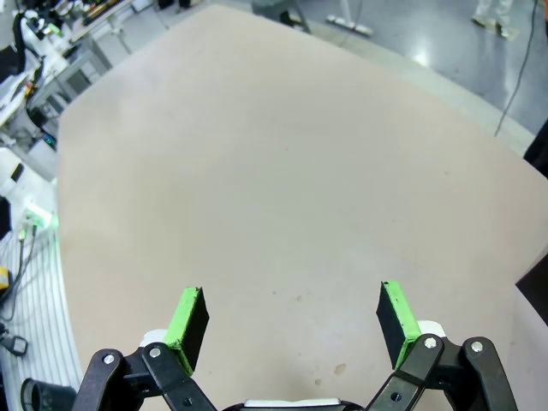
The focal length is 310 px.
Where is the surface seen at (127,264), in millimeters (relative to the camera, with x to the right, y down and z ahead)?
(-198, 69, 387)

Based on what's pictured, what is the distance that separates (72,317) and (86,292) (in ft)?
0.150

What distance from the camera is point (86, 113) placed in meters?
0.696

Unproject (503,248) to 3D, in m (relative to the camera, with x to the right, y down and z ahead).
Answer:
(0.230, 0.035, 0.251)

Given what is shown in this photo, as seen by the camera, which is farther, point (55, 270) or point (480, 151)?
point (55, 270)

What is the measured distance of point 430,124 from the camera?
0.353 meters

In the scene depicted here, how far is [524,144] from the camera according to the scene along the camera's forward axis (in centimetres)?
122.9

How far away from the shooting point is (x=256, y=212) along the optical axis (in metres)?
0.364

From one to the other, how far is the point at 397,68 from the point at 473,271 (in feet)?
6.291

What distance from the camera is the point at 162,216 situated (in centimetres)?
40.9

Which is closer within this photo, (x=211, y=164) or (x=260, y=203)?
(x=260, y=203)

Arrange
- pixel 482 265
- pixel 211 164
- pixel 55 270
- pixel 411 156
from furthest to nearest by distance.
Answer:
pixel 55 270
pixel 211 164
pixel 411 156
pixel 482 265

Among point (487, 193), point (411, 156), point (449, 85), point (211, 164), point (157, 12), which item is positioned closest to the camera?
point (487, 193)

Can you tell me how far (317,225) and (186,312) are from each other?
0.771ft

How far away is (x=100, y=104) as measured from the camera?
69.0 cm

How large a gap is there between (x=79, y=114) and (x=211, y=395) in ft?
2.602

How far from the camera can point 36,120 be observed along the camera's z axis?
5.581 ft

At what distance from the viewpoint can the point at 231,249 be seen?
0.349 metres

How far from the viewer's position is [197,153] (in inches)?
17.83

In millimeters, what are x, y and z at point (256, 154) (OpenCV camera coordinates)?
(-23, -79, 413)

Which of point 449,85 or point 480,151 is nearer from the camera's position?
point 480,151

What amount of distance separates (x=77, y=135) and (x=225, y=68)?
0.408m
